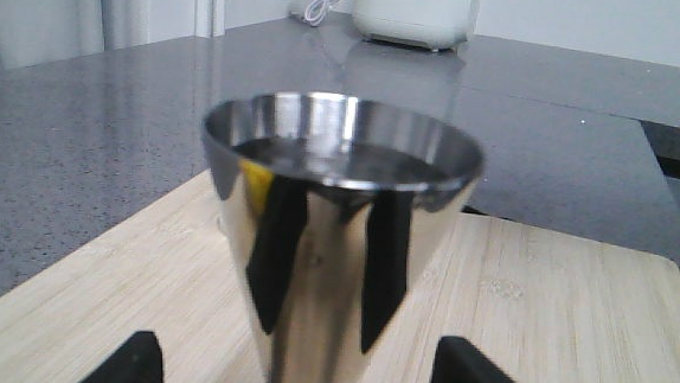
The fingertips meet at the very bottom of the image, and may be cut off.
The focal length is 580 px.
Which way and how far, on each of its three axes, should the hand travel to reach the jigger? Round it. right: 0.01 m, then up: 0.05 m, then back: 0.03 m
